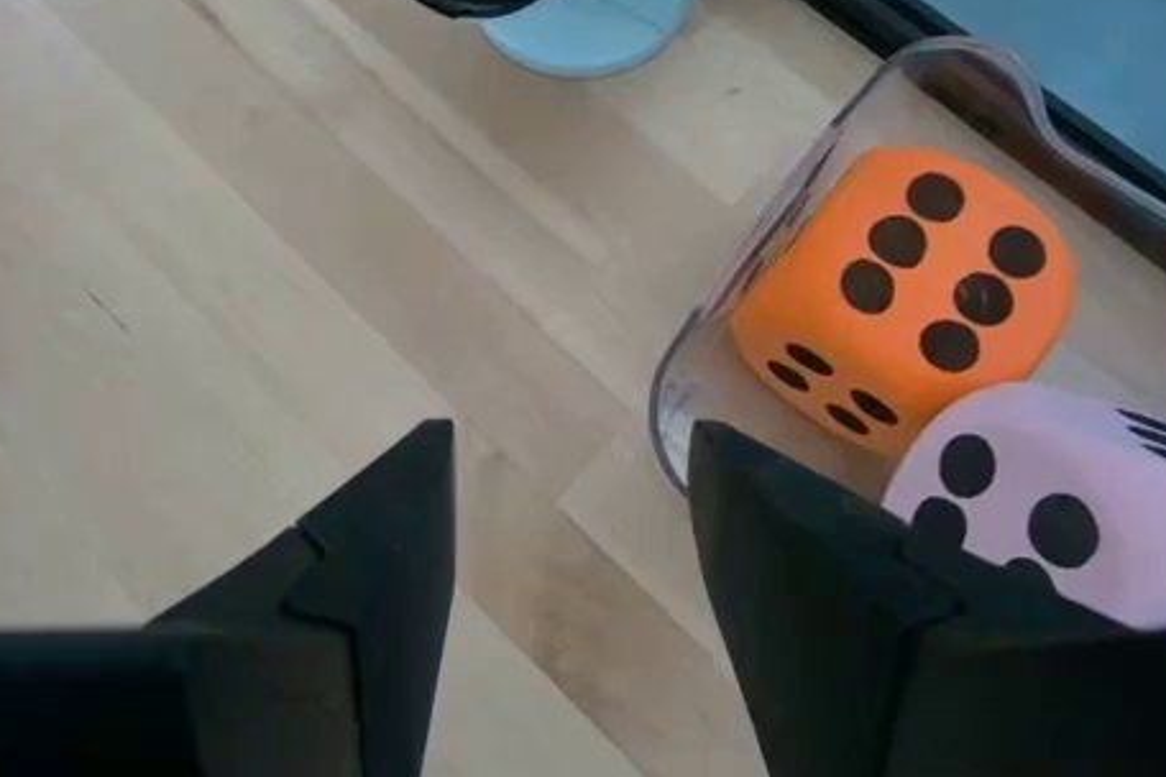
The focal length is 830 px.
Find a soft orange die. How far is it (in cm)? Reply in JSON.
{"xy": [903, 310], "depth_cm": 25.3}
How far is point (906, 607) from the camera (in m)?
0.061
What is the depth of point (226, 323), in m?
0.352
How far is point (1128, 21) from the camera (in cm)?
133.6
